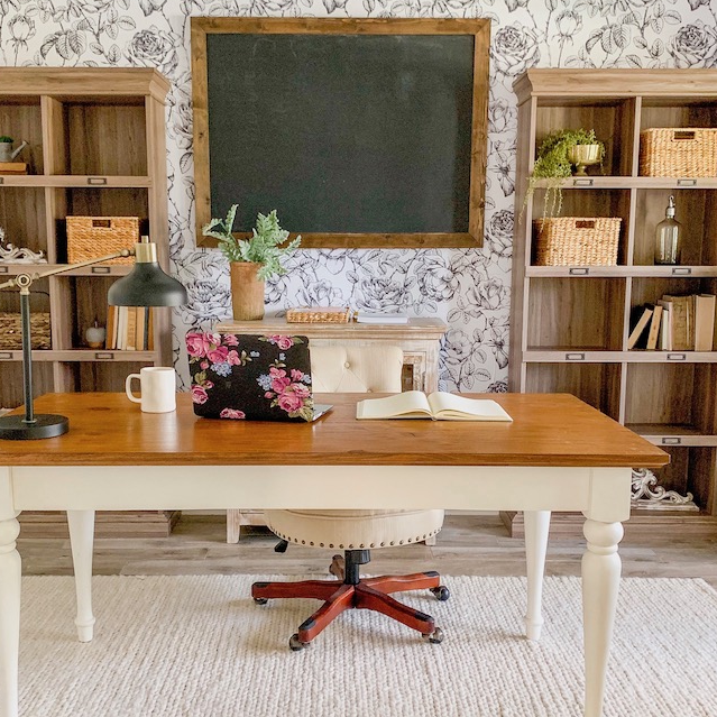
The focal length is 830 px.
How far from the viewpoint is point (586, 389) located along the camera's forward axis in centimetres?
397

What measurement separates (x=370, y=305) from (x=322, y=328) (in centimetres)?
50

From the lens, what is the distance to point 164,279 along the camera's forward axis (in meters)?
1.96

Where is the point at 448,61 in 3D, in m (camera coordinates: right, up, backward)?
(0.40, 1.32, -3.71)

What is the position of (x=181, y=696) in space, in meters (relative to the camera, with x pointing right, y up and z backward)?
(-0.49, -0.94, -2.26)

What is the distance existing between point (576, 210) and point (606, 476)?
219 cm

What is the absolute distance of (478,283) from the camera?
3.86 metres

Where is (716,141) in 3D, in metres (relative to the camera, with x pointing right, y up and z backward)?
(1.51, 0.91, -3.54)

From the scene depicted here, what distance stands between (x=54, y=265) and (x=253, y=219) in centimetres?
89

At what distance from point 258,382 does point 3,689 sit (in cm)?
95

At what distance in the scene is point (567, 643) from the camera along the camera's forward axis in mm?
2588

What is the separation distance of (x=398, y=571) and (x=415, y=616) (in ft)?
2.03

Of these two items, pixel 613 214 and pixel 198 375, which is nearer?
pixel 198 375

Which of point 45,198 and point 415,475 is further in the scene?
point 45,198

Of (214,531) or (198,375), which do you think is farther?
(214,531)

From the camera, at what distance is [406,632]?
2.65 m

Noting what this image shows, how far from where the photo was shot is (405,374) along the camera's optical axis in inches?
141

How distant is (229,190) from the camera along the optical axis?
3.77 metres

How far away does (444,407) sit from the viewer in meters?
2.20

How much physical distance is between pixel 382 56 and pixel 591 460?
2.45 m

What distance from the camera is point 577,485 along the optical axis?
1899 millimetres
